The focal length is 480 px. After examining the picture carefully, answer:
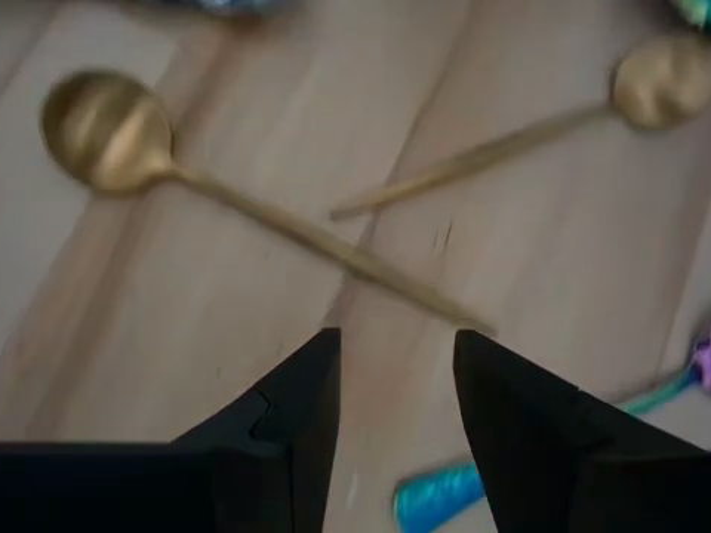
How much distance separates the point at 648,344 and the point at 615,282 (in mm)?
30

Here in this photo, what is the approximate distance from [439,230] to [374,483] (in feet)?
0.325

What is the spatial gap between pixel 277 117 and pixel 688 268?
191mm

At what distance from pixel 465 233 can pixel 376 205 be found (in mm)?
38

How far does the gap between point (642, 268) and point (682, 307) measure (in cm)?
2.6

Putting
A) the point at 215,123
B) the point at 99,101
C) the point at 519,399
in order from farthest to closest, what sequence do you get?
the point at 215,123
the point at 99,101
the point at 519,399

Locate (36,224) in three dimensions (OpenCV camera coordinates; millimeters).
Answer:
(-109, -14, 163)

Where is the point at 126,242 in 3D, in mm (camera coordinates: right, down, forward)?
(-80, -9, 168)

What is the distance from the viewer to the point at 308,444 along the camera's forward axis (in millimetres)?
69

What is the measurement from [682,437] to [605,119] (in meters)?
0.143

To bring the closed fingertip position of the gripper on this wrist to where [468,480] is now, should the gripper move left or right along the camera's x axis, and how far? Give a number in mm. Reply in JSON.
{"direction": "right", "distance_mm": 32}

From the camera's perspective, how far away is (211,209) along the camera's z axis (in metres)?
0.175

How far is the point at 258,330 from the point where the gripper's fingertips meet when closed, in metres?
0.079

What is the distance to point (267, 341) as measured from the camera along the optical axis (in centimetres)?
17.3

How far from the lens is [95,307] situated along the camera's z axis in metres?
0.163

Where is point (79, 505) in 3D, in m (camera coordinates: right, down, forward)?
(-0.020, 0.017, 0.035)

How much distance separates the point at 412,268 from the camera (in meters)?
0.188

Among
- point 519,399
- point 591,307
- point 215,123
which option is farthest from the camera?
point 591,307

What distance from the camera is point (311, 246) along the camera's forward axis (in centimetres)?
18.0

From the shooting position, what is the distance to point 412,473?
178 mm

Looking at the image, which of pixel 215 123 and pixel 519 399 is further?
pixel 215 123

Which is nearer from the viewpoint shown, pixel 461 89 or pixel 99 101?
pixel 99 101

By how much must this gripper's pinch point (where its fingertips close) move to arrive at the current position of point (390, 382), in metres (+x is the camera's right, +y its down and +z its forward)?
(0.002, 0.024, 0.071)

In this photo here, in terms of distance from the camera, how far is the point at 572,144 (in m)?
0.208

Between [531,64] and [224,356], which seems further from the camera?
[531,64]

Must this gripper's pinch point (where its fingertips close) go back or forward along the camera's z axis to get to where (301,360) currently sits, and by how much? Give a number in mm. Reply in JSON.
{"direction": "back", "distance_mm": 24}

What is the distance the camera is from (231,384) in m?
0.169
